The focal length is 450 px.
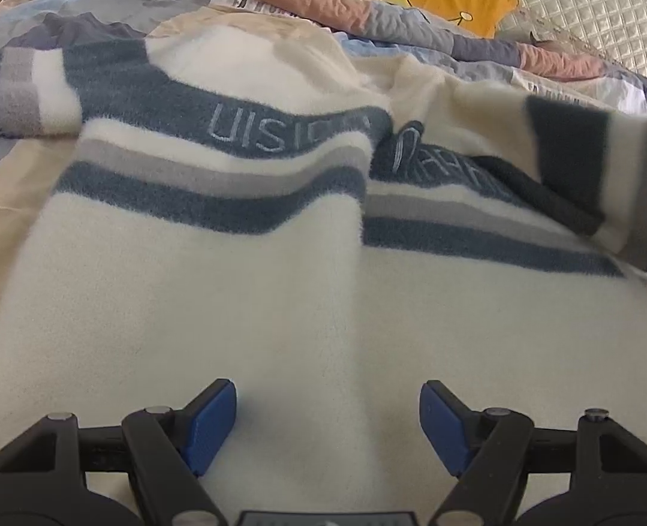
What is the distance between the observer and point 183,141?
310mm

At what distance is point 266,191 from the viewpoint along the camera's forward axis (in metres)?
0.289

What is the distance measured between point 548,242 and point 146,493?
0.315 meters

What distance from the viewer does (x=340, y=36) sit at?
70.2 cm

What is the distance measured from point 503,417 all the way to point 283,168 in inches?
9.84

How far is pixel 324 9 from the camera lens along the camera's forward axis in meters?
0.692

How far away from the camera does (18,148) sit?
0.277 metres

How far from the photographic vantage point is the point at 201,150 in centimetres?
31.0

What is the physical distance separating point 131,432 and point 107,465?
1.2 centimetres

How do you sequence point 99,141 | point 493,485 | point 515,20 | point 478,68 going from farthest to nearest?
point 515,20
point 478,68
point 99,141
point 493,485

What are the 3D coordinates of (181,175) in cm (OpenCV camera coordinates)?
(-9.1, -5.7, 27.9)

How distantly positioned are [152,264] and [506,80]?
2.452ft

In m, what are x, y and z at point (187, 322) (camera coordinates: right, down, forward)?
(-0.061, 0.026, 0.197)

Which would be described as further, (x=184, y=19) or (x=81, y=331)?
(x=184, y=19)

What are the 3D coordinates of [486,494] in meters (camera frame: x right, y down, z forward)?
(0.028, 0.039, 0.066)

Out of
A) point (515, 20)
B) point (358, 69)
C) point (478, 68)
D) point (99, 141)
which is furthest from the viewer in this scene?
point (515, 20)

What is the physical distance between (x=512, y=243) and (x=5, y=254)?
0.320 metres

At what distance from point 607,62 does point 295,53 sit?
839 mm

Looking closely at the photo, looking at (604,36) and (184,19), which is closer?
(184,19)

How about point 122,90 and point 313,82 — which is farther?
point 313,82

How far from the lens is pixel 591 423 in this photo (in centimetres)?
8.6

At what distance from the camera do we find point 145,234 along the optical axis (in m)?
0.231

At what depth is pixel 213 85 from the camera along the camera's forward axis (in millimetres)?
387
